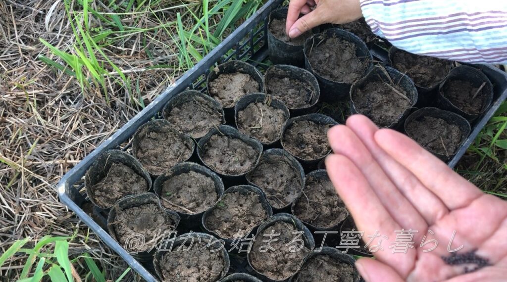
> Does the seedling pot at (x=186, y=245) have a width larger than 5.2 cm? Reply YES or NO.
YES.
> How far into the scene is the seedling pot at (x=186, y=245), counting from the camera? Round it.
0.79 m.
